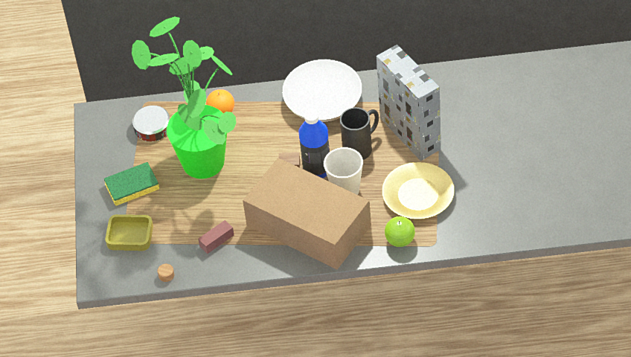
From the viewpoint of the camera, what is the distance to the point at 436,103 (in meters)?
3.985

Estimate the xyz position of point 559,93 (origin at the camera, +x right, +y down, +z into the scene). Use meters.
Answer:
(0.553, -0.193, 4.196)

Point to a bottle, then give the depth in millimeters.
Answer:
(313, 143), 3989 millimeters

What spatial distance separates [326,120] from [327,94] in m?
0.111

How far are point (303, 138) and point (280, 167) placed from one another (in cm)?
7.9

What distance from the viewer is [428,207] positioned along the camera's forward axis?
401.1 cm

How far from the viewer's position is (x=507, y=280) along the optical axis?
4751 millimetres

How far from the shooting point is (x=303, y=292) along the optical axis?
477.0 cm

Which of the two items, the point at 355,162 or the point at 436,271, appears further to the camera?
the point at 436,271

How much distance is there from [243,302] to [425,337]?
0.482 m

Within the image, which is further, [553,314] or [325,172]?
[553,314]

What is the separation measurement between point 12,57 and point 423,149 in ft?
5.652

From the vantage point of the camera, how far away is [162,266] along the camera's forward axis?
3.940 m

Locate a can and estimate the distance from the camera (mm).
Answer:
(151, 123), 4172 mm

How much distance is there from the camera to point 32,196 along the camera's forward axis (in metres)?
5.028

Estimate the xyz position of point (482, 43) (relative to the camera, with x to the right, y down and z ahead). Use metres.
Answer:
(0.415, -0.335, 4.590)

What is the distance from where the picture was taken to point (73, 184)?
16.548ft

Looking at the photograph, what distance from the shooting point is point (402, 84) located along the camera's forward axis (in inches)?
156.19

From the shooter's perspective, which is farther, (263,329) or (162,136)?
(263,329)
